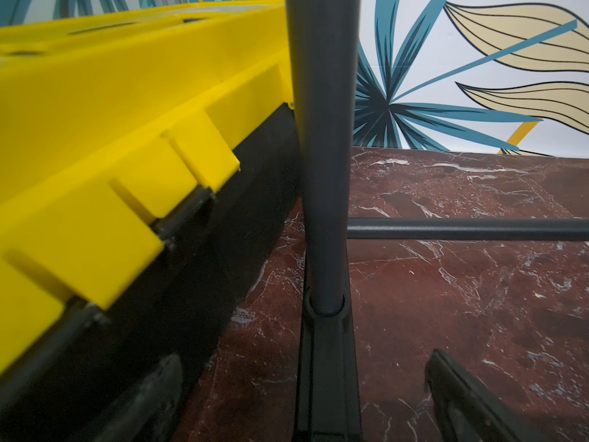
(1) How far ahead of the fingertips is the rack at pixel <320, 153>, measured along the gripper's pointing direction? Roughly is fine. Use a full sentence.
Solution: Along the tool axis, the rack at pixel <320, 153> sits beyond the tool tip by 29 millimeters.
(2) you're the gripper. is the yellow toolbox at pixel <66, 153> less than 50 millimeters from your fingertips? Return a boolean.
Solution: False
(3) What's the horizontal offset of the rack at pixel <320, 153> from the tool tip in this view? Roughly is fine. Use a full sentence.
Solution: Seen from the wrist camera, the rack at pixel <320, 153> is offset from the fingertips by 6 millimeters to the right.
